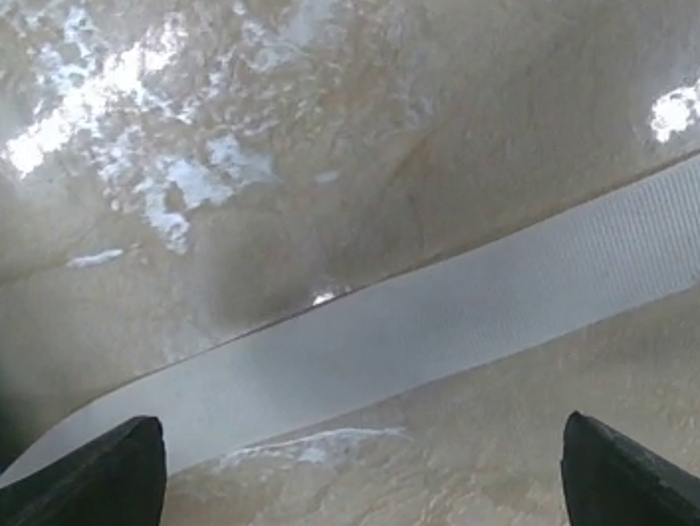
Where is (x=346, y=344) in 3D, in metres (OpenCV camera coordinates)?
(-0.001, 0.018, 0.166)

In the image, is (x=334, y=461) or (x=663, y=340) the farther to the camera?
(x=334, y=461)

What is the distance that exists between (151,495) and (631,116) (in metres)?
0.11

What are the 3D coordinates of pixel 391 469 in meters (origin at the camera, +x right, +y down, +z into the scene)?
(0.010, 0.048, 0.177)

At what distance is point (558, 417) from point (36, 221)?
11.8 cm

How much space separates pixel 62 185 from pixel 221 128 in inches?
1.44

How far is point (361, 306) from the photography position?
0.16 meters

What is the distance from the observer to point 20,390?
0.18 meters

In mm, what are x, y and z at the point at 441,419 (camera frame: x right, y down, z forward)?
(20, 35, 170)

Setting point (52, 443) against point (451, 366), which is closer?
point (451, 366)

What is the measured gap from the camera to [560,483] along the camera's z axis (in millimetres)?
172

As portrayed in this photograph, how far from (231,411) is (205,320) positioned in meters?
0.02

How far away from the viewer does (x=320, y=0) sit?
5.60 inches

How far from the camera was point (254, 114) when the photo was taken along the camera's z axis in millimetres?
151

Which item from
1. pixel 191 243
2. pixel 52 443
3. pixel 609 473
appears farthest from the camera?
pixel 52 443

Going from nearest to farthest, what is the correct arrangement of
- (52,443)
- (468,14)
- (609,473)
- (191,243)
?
1. (609,473)
2. (468,14)
3. (191,243)
4. (52,443)

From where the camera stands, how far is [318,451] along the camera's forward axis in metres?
0.18

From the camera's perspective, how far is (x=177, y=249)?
164mm

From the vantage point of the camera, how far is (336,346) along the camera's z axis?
167mm

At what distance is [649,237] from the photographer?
14.8 cm

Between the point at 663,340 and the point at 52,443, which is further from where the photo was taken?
the point at 52,443

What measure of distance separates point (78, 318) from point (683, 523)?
13.2 cm

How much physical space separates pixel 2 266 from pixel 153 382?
0.134 ft
